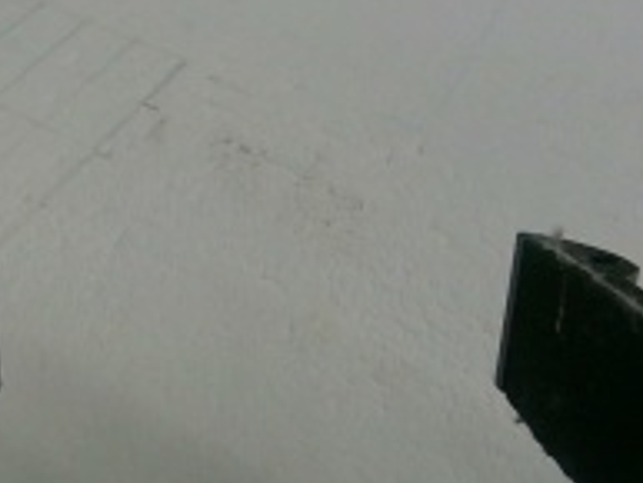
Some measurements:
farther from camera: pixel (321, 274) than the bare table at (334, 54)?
Nope

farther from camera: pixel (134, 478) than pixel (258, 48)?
Nope

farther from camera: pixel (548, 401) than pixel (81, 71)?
Nope

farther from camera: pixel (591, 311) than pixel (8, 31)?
Nope

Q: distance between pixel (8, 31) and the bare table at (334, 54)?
4.2 inches

